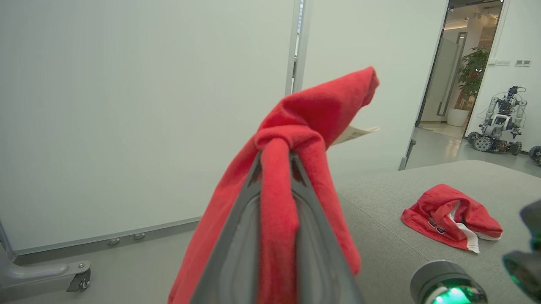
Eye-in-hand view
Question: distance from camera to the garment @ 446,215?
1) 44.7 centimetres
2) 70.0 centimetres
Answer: 1

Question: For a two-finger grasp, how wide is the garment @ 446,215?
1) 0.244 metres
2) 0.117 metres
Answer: 2

